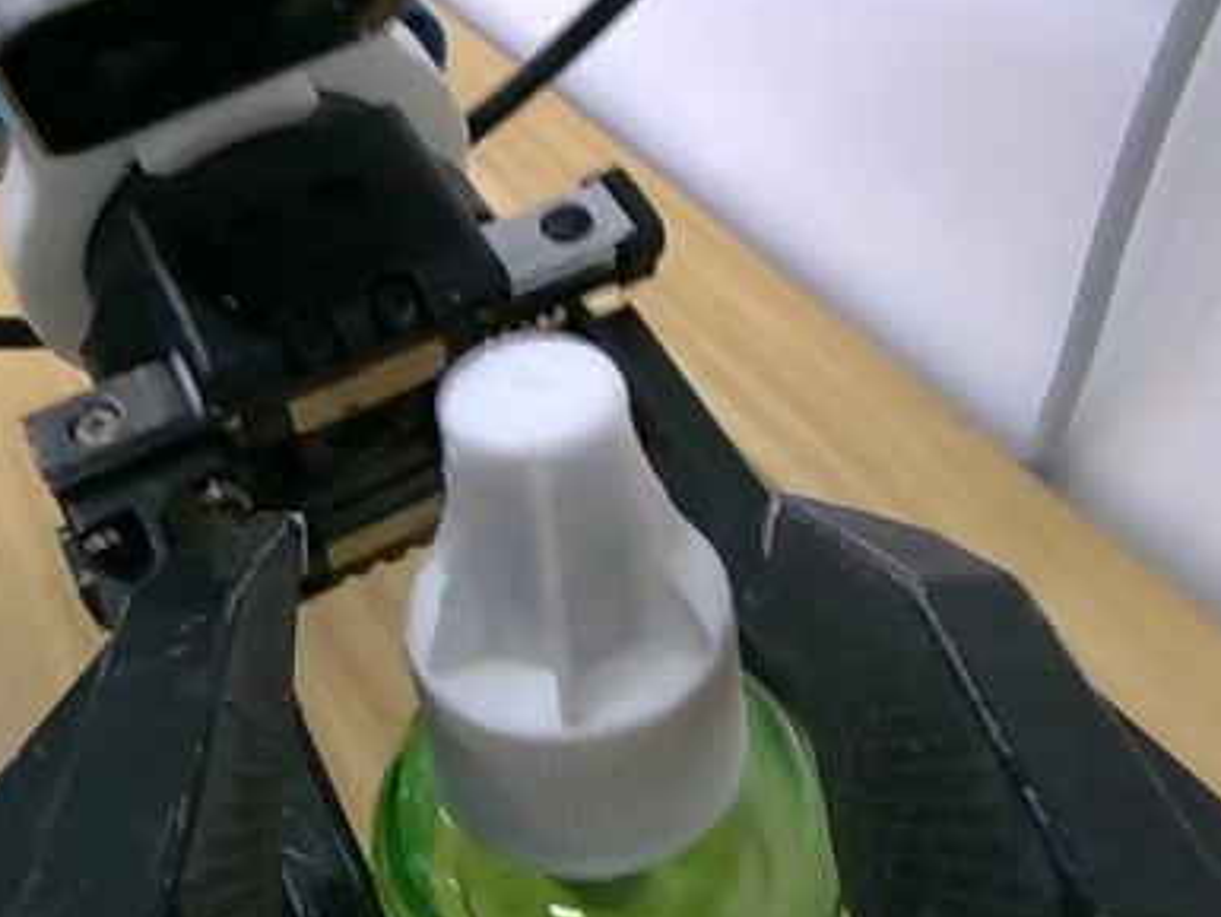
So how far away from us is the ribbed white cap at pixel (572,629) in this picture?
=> 0.090 m
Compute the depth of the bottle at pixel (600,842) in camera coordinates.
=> 0.097 m
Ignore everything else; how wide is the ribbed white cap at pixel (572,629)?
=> 0.025 m
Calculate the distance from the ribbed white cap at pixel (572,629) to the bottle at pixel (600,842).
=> 0.020 m
